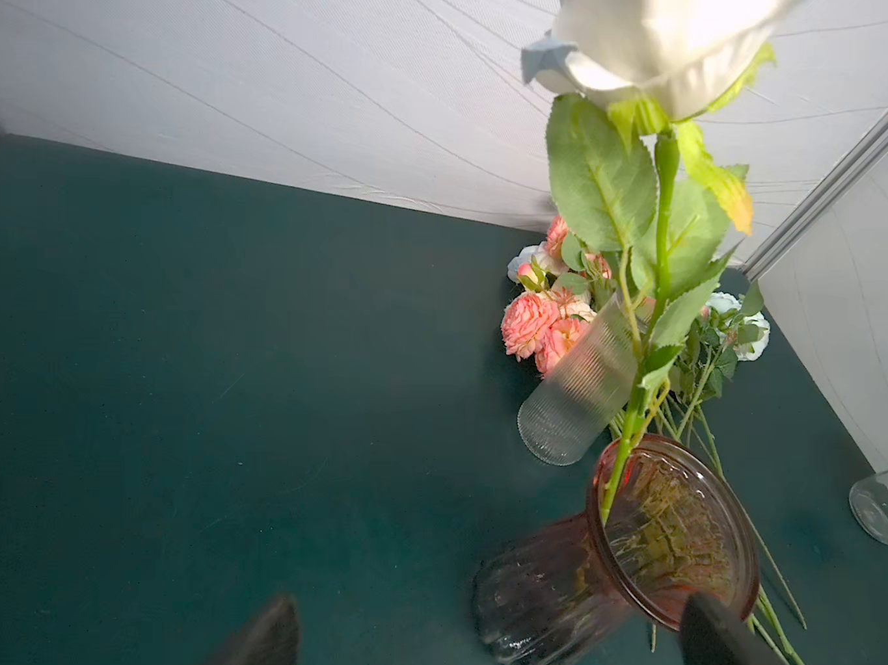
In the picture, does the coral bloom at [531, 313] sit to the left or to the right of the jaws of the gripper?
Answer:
Right
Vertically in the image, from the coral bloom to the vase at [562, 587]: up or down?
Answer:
Down
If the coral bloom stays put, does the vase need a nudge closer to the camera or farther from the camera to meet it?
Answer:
Farther
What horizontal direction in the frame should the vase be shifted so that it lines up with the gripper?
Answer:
Left
